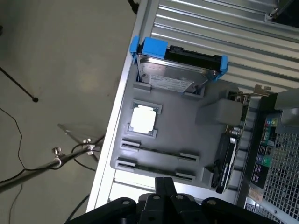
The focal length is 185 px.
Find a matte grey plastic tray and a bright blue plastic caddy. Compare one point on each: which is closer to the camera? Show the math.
Matte grey plastic tray: at (186, 130), depth: about 35.3 cm
Bright blue plastic caddy: at (152, 46), depth: about 20.6 cm
Comparison: 20.6 < 35.3
Answer: bright blue plastic caddy
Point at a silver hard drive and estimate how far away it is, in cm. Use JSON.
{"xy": [173, 76], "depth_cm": 24.9}
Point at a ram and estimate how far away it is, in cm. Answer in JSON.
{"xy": [159, 151], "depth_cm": 34.3}
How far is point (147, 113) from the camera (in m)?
0.341
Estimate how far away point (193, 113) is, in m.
0.355
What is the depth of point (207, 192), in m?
0.356
